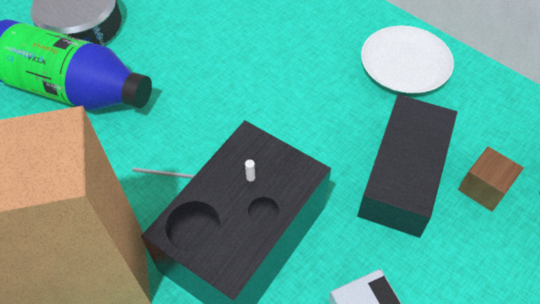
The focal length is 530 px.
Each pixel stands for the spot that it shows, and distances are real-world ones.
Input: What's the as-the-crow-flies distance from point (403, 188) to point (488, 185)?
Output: 70 millimeters.
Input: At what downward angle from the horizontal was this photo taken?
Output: 56°.
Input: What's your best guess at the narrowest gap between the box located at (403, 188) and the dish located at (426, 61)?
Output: 23 millimeters.
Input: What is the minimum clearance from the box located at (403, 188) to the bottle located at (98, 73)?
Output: 211 millimeters.
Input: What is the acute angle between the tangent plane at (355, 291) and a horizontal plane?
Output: 0°.
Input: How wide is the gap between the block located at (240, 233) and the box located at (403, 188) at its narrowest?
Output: 27 millimeters.
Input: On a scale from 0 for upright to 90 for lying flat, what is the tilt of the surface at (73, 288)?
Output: 0°.
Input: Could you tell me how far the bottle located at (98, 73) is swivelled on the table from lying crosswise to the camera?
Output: 21°.
